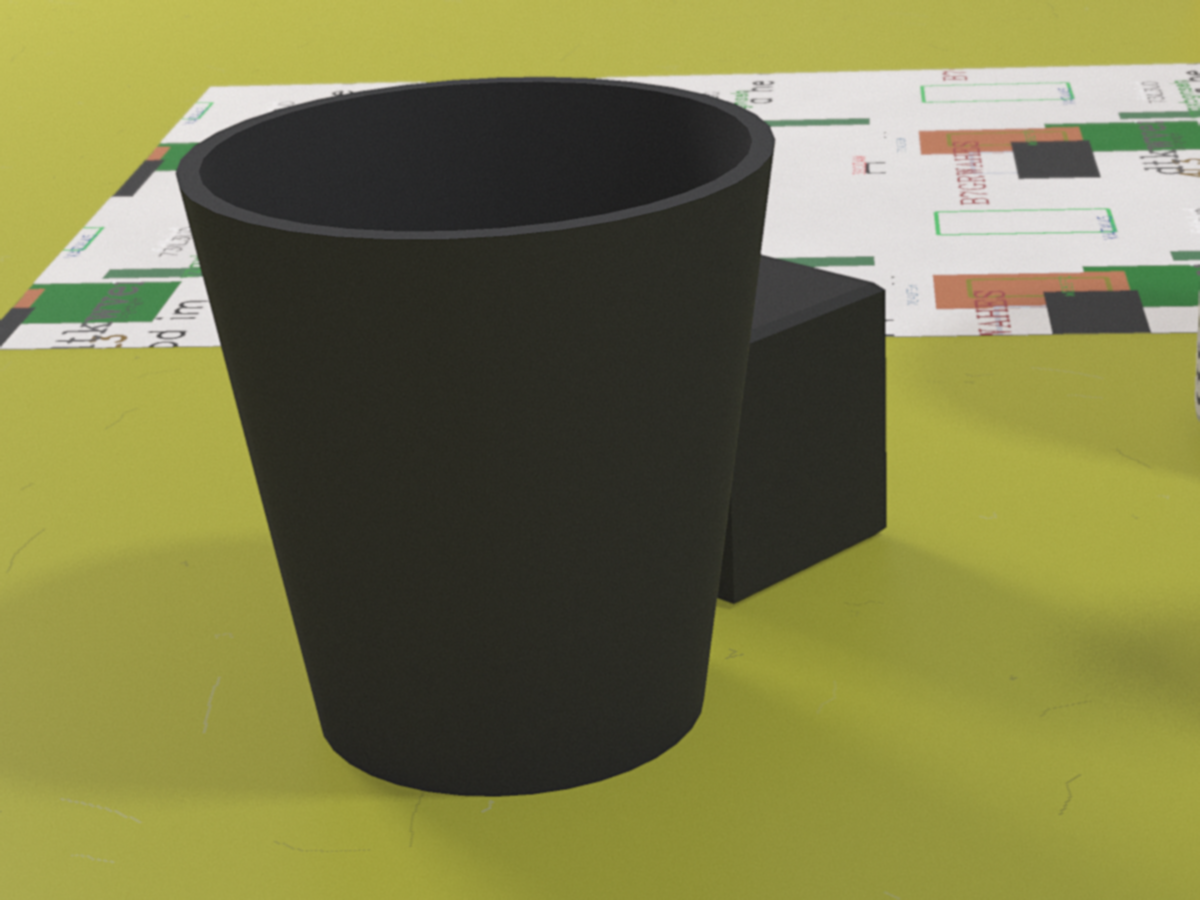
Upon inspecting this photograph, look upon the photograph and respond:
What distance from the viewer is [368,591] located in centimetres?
33.3

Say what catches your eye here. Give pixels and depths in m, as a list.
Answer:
- cup [491,407]: 0.315 m

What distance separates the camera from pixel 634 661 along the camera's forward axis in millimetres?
341

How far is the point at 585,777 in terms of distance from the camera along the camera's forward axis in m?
0.346

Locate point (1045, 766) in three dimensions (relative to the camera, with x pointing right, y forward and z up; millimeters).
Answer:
(58, 345, -42)

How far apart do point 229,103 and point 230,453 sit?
0.254m

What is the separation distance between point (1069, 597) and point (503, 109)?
0.364 ft

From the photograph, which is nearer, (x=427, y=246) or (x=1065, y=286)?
(x=427, y=246)

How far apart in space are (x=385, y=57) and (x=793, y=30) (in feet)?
0.380

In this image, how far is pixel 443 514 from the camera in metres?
0.323

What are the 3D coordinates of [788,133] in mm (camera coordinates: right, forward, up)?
(46, 643, 77)

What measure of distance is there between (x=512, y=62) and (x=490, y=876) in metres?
0.431

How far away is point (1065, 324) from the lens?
50.5 cm

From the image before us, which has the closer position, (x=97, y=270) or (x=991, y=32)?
(x=97, y=270)

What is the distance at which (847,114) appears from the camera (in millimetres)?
657

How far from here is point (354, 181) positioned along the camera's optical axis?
1.214 ft

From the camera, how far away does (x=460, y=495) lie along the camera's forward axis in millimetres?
321

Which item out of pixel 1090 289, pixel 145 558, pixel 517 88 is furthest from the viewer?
pixel 1090 289
